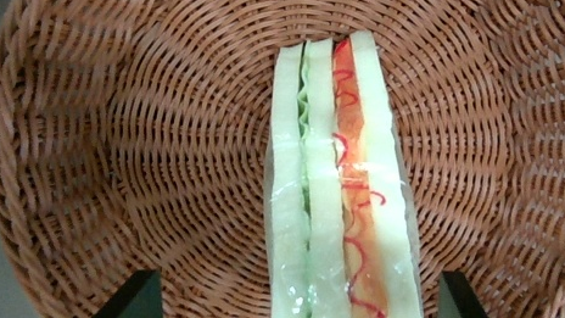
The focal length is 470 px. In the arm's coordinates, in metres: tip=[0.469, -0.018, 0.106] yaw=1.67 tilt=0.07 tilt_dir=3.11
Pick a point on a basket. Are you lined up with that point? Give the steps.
Basket: pixel (106, 74)
Going straight down, the gripper lands at: (304, 280)
Offset right in the picture: about -0.108 m
Offset up in the picture: about 0.073 m
Picture right, in the arm's axes = (cos(yaw), sin(yaw)) = (cos(1.67), sin(1.67)) = (-0.099, 0.995)
Picture up, in the arm's axes = (-sin(yaw), cos(yaw)) = (-0.995, -0.099)
Move = offset right * picture right + offset up * picture up = -0.108 * (-0.099, 0.995) + 0.073 * (-0.995, -0.099) = (-0.062, -0.115) m
Goal = tip + move = (0.469, -0.018) + (-0.062, -0.115) = (0.407, -0.133) m
Distance to move = sqrt((-0.062)^2 + (-0.115)^2) = 0.131 m
Lined up (within 0.02 m)? 0.131 >= 0.02, so no
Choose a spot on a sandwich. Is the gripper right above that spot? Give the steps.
Sandwich: pixel (339, 221)
Going straight down, the gripper lands at: (304, 280)
Offset right in the picture: about 0.012 m
Offset up in the picture: about 0.018 m
Picture right, in the arm's axes = (cos(yaw), sin(yaw)) = (cos(1.67), sin(1.67)) = (-0.099, 0.995)
Picture up, in the arm's axes = (-sin(yaw), cos(yaw)) = (-0.995, -0.099)
Move = offset right * picture right + offset up * picture up = 0.012 * (-0.099, 0.995) + 0.018 * (-0.995, -0.099) = (-0.019, 0.010) m
Goal = tip + move = (0.469, -0.018) + (-0.019, 0.010) = (0.450, -0.008) m
Distance to move = sqrt((-0.019)^2 + 0.010^2) = 0.021 m
Lined up (within 0.02 m)? 0.021 >= 0.02, so no
